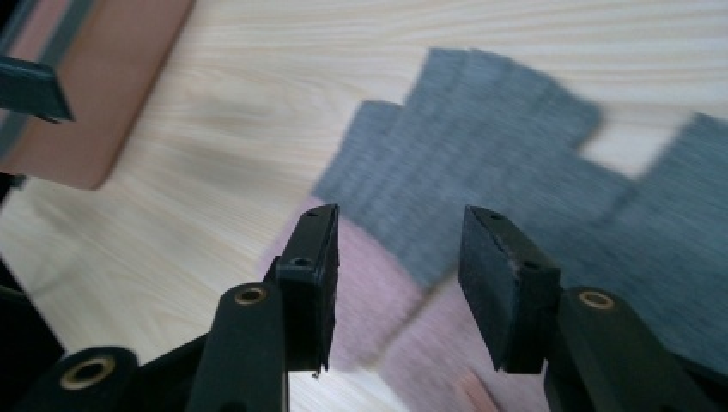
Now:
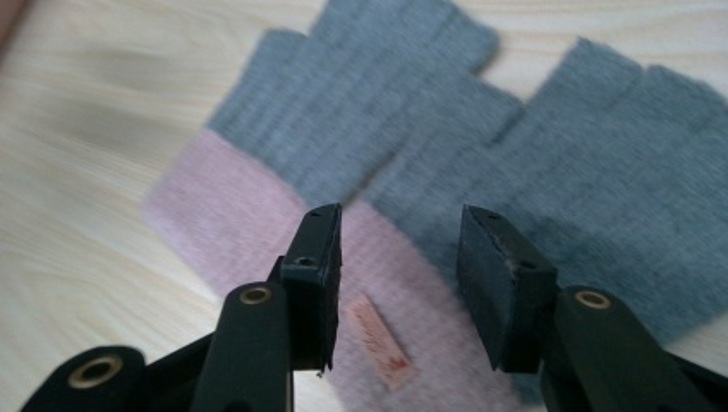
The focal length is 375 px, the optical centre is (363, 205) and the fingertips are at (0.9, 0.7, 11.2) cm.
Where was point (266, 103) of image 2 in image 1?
[367, 173]
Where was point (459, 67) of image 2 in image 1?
[560, 142]
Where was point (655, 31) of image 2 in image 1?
out of view
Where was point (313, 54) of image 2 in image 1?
[409, 125]
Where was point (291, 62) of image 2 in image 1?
[388, 133]
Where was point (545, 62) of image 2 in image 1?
[654, 135]
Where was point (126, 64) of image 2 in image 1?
[236, 129]
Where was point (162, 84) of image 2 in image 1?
[267, 149]
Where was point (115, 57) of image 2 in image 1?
[227, 123]
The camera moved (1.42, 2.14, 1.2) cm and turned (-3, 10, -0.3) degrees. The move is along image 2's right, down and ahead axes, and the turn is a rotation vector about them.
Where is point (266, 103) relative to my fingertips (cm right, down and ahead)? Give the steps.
In image 1: (367, 173)
Lens distortion: small
Without the rotation = (367, 173) rotated by (3, -10, 0.3) degrees = (301, 152)
Shift in y = 152 - 103 = 49 px
Pixels from centre = 152 - 205 = -53 px
Depth = (focal length × move down - pixels from centre × move ahead) / shift = (375 × 2.14 - (-53) × 1.2) / 49 = (802.5 - (-63.6)) / 49 = 866.1 / 49 = 17.7 cm
Right of the camera = (x - centre x) × depth / focal length = (266 - 363) × 17.7 / 375 = -4.6 cm
Down from the camera = (y - centre y) × depth / focal length = (103 - 205) × 17.7 / 375 = -4.8 cm
Offset = (right, down, depth) - fingertips = (-4.6, -4.8, 17.7) - (0.9, 0.7, 11.2) = (-5.5, -5.5, 6.5) cm
Between the fingers? no
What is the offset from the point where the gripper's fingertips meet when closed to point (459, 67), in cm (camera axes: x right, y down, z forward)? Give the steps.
In image 1: (560, 142)
Lens distortion: small
Without the rotation = (560, 142) rotated by (3, -10, 0.3) degrees = (485, 128)
Shift in y = 128 - 67 = 61 px
Pixels from centre = 128 - 205 = -77 px
Depth = (focal length × move down - pixels from centre × move ahead) / shift = (375 × 2.14 - (-77) × 1.2) / 61 = (802.5 - (-92.4)) / 61 = 894.9 / 61 = 14.7 cm
Right of the camera = (x - centre x) × depth / focal length = (459 - 363) × 14.7 / 375 = 3.8 cm
Down from the camera = (y - centre y) × depth / focal length = (67 - 205) × 14.7 / 375 = -5.4 cm
Offset = (right, down, depth) - fingertips = (3.8, -5.4, 14.7) - (0.9, 0.7, 11.2) = (2.9, -6.1, 3.5) cm
Between the fingers? no
